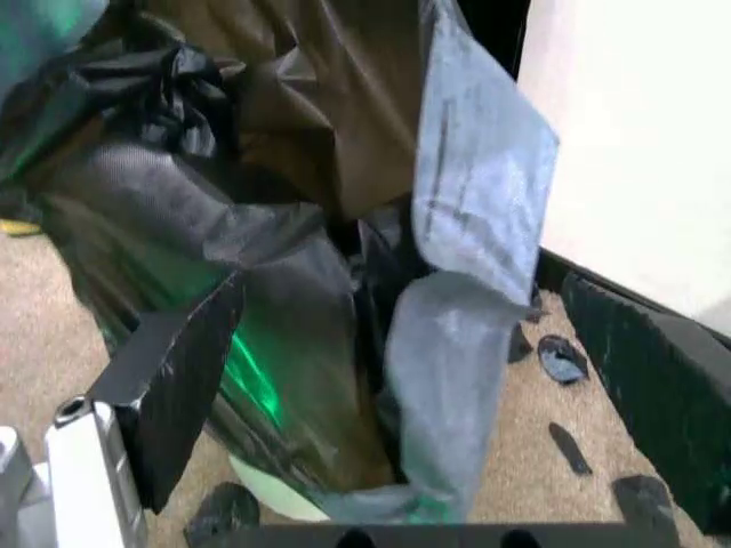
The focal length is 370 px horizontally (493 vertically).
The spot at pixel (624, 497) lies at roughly 16.3 inches from the camera.
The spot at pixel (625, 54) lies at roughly 16.9 inches from the camera.
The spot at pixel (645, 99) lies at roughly 17.3 inches from the camera.
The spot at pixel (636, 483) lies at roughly 16.8 inches from the camera.
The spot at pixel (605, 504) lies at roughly 16.1 inches from the camera.
